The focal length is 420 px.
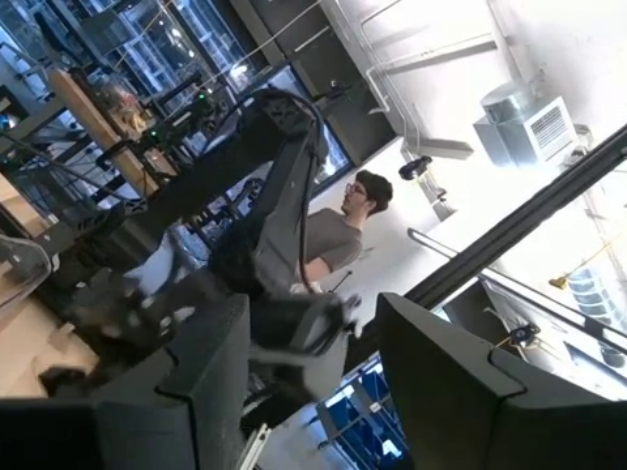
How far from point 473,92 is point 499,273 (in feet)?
5.58

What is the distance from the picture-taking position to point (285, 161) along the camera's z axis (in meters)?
0.46

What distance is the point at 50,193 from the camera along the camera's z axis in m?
2.31

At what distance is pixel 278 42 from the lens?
183.66 inches

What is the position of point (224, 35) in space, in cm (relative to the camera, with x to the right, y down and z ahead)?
(-91.3, -202.5, 424.6)

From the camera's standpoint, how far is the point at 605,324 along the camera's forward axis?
11.281 ft

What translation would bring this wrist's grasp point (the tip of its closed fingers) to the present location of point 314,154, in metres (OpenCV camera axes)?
(-0.002, -0.110, 0.369)

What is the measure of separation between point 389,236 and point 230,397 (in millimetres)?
5148

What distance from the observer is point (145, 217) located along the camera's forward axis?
20.91 inches

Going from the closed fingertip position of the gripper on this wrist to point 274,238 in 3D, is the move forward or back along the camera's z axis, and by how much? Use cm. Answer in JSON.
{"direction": "forward", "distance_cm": 27.7}

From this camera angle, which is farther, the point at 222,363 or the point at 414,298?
the point at 414,298

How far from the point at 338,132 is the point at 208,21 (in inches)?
75.47

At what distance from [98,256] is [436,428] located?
551 millimetres

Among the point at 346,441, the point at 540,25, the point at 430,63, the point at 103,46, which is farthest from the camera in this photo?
the point at 346,441

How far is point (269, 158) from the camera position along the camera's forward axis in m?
0.55

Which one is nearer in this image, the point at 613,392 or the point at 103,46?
the point at 103,46

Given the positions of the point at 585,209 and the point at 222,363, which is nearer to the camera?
the point at 222,363

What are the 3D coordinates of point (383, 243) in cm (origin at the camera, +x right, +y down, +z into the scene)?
(82.2, 10.2, 513.5)

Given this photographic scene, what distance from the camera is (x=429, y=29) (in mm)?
3866

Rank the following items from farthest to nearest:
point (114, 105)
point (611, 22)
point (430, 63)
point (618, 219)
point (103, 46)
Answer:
point (430, 63)
point (103, 46)
point (618, 219)
point (611, 22)
point (114, 105)

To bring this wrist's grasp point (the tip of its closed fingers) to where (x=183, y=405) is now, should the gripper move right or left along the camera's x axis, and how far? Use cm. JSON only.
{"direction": "left", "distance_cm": 1.9}

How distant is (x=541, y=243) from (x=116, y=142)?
11.905ft

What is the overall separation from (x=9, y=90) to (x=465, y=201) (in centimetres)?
420.4

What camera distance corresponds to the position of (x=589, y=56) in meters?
2.77

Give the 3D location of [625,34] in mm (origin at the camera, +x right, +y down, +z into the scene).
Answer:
(1748, -1129, 2518)

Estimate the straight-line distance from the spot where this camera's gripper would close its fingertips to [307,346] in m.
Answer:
0.18

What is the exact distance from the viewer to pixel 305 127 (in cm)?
48.6
